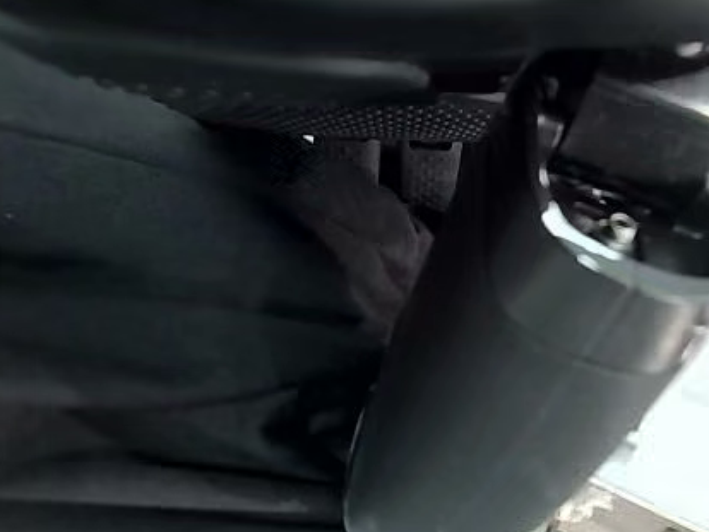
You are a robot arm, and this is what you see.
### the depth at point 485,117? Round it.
About 3in

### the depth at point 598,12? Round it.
About 2in

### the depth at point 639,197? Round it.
About 3in

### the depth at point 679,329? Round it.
About 3in

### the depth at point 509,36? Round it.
About 2in

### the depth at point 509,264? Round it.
About 3in

